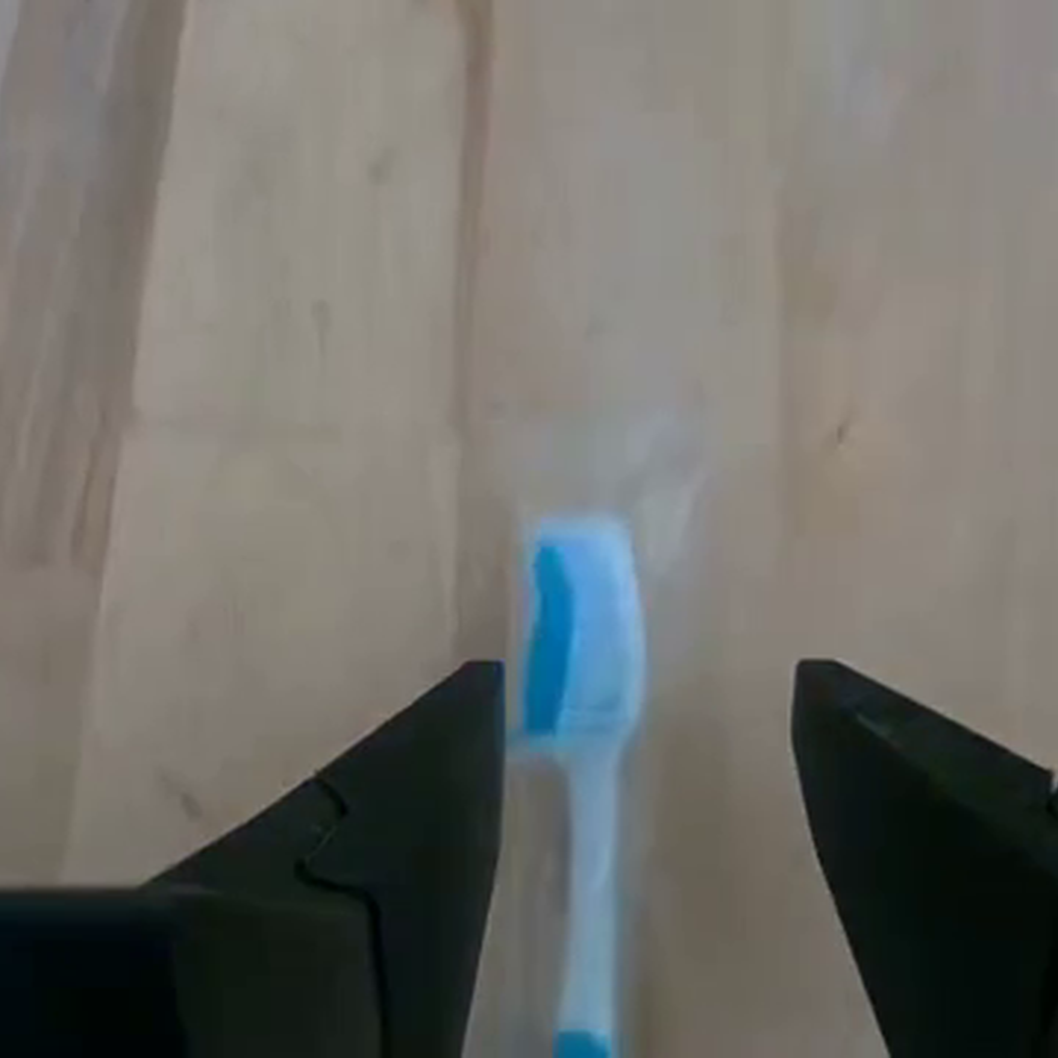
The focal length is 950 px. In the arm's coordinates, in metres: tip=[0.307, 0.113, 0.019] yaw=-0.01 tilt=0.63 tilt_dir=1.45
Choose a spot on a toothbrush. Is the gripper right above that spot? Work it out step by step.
Toothbrush: pixel (589, 612)
Where the gripper would land: (626, 707)
Offset right in the picture ~ -0.005 m
Offset up in the picture ~ 0.012 m
Picture right, in the arm's axes = (cos(yaw), sin(yaw)) = (cos(-0.01), sin(-0.01)) = (1.000, -0.010)
Picture up, in the arm's axes = (-sin(yaw), cos(yaw)) = (0.010, 1.000)
Move = offset right * picture right + offset up * picture up = -0.005 * (1.000, -0.010) + 0.012 * (0.010, 1.000) = (-0.005, 0.012) m
Goal = tip + move = (0.307, 0.113) + (-0.005, 0.012) = (0.302, 0.125) m
Length of the move = sqrt((-0.005)**2 + 0.012**2) = 0.013 m
Lined up (within 0.02 m)? 0.013 < 0.02, so yes
